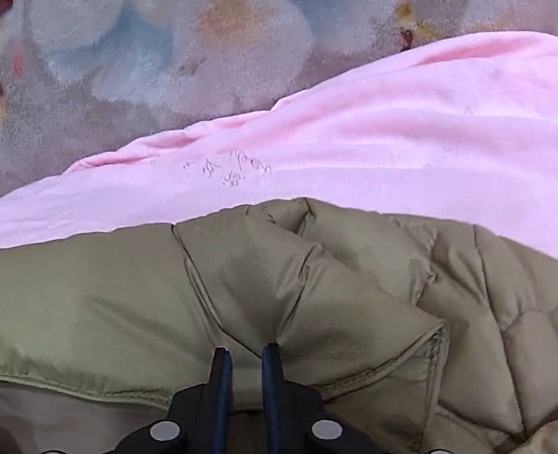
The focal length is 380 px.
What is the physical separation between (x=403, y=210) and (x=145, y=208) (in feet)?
0.440

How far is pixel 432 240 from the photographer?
131 millimetres

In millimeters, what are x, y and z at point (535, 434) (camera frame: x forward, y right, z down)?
(82, 81, 60)

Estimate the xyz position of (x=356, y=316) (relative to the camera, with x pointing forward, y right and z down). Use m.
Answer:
(0.107, 0.023, 0.026)

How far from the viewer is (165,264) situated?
4.83 inches

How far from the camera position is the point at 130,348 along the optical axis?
0.366ft

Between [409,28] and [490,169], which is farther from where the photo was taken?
[409,28]

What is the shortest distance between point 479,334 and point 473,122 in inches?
5.09

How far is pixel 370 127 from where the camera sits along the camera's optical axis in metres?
0.204

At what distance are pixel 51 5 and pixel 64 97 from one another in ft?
0.230

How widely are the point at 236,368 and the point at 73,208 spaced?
0.526 feet

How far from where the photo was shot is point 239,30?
0.654 ft

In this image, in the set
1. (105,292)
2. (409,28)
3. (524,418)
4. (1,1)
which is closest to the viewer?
(524,418)

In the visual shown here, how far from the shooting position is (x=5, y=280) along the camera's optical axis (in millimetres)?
120

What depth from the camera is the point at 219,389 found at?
9.0cm

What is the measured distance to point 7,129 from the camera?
217 mm

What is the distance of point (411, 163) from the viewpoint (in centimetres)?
18.4

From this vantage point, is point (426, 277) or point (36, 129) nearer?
point (426, 277)

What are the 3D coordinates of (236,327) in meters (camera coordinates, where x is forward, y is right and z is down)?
(0.115, -0.013, 0.032)

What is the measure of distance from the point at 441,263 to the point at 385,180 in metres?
0.066

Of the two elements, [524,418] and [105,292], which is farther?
[105,292]

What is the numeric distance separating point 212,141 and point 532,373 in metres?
0.212

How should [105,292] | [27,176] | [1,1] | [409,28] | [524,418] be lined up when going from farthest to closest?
[27,176], [409,28], [1,1], [105,292], [524,418]
